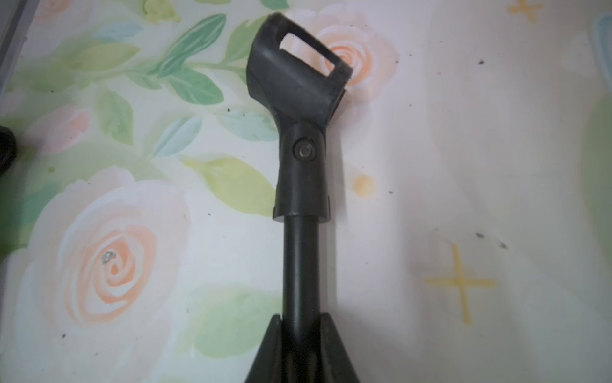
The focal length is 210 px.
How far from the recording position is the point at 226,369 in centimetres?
9.9

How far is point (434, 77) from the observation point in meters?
0.133

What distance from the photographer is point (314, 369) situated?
0.080 meters

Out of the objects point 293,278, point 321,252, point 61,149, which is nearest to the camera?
point 293,278

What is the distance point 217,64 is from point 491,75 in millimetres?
175

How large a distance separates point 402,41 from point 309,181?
0.392 ft

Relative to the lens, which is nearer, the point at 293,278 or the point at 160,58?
the point at 293,278

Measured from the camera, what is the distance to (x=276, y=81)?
10.8cm

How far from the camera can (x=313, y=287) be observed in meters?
0.088

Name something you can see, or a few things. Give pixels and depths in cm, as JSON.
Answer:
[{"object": "black plastic microphone clip", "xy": [298, 75], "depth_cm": 10.5}, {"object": "thin black rod", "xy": [300, 265], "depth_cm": 8.9}]

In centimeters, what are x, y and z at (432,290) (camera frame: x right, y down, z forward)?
(6.3, 4.0, 10.2)

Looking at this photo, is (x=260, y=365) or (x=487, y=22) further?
(x=487, y=22)

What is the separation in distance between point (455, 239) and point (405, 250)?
26 millimetres

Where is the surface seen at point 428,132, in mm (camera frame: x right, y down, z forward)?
(74, -37, 123)

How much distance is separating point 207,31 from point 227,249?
0.145 m

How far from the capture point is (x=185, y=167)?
0.125 metres

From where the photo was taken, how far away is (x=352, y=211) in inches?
4.48

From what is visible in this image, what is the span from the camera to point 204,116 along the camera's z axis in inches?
5.26
